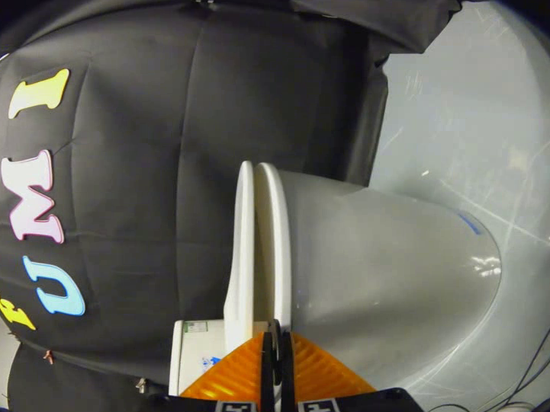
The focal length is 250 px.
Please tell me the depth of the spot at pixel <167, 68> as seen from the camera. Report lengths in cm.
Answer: 54.3
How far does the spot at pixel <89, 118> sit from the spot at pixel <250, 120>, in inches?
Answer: 19.1
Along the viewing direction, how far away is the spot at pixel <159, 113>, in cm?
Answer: 58.7
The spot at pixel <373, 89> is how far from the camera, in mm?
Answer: 643
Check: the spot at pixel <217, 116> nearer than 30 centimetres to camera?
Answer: Nope.
